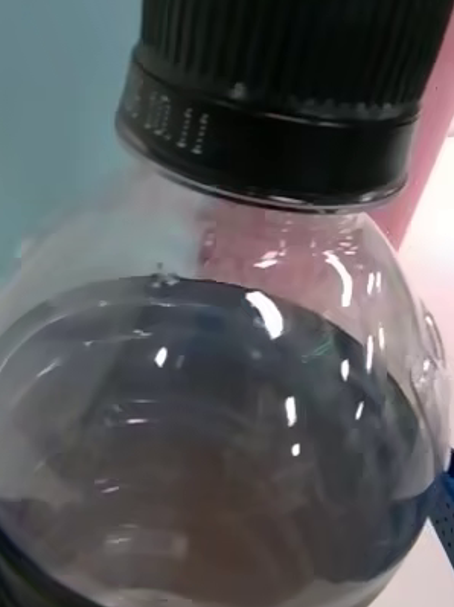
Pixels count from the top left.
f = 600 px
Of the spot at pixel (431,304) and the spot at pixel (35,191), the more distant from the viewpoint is the spot at pixel (431,304).
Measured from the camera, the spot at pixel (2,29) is 149 millimetres away.
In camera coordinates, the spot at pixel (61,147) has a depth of 172 millimetres.
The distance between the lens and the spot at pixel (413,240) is 420 millimetres.
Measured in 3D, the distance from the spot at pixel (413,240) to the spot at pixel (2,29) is 330 millimetres.
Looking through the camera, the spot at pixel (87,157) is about 177 millimetres away.
